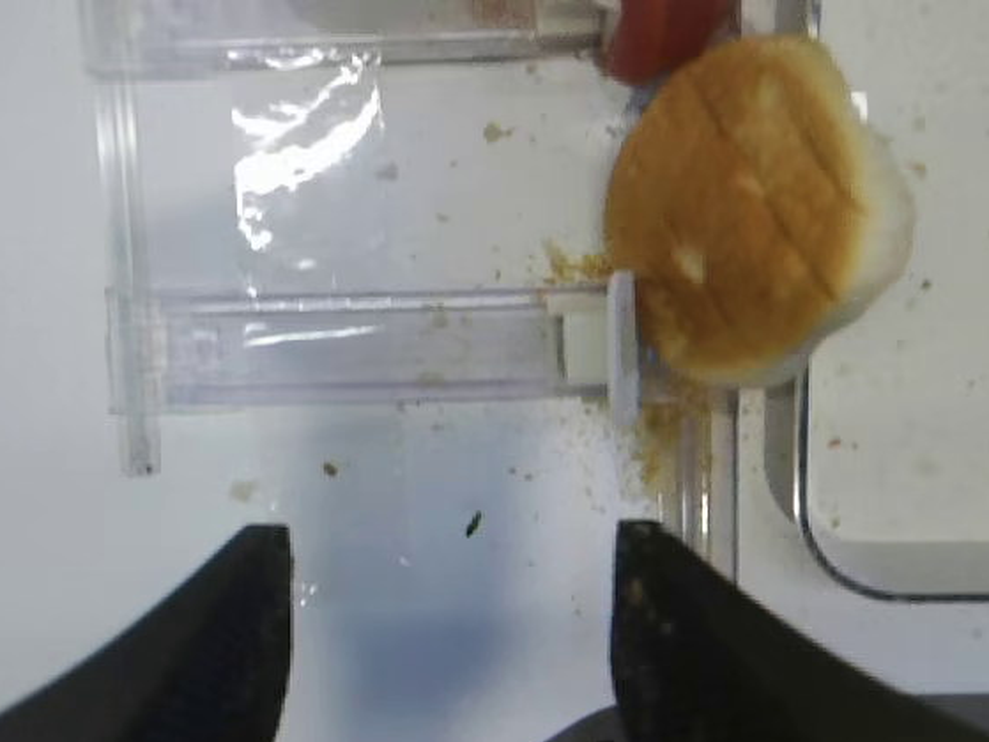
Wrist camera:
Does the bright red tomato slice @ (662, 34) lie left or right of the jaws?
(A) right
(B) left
(A)
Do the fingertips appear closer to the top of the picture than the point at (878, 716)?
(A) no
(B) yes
(B)
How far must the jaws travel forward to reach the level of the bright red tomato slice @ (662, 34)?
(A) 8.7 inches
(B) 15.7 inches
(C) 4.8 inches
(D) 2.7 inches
(C)
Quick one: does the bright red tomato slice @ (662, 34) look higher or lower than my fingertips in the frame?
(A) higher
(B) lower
(A)
